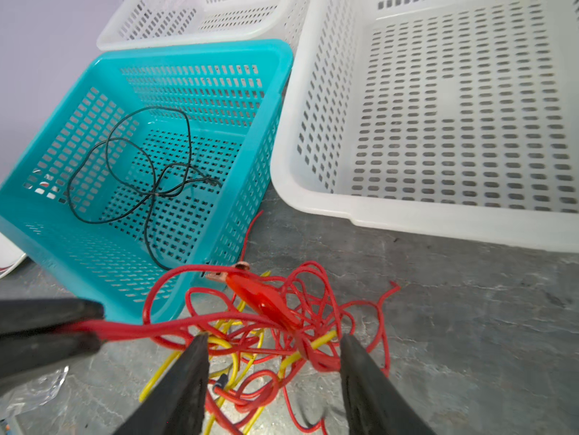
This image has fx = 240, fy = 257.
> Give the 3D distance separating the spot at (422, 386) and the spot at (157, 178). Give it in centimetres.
38.5
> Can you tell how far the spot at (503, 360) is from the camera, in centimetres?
18.8
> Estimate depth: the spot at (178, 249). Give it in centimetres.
29.7
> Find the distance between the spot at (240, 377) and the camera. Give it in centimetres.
20.9
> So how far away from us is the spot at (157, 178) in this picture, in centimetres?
35.6
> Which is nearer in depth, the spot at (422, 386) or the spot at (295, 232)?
spot at (422, 386)
